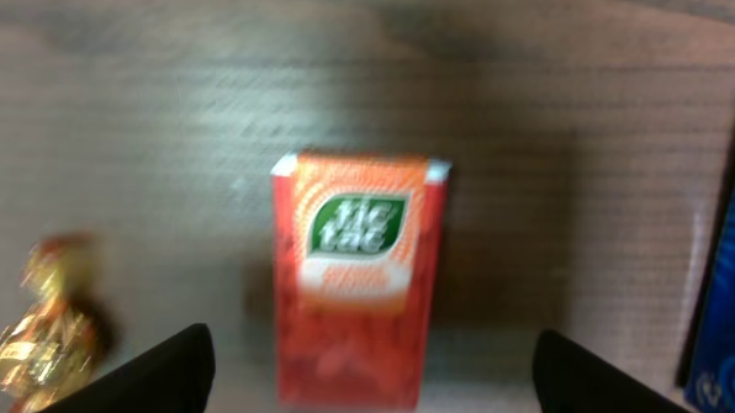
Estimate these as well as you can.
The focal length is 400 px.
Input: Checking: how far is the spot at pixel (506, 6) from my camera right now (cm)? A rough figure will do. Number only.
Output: 9
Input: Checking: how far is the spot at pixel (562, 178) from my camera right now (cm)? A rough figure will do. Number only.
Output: 10
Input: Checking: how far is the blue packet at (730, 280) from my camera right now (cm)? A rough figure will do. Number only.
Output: 10
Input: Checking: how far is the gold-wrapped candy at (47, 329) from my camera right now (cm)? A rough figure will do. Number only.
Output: 10
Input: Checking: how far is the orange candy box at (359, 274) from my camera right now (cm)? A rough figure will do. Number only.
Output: 9
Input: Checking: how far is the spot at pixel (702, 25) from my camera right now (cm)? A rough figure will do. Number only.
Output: 9
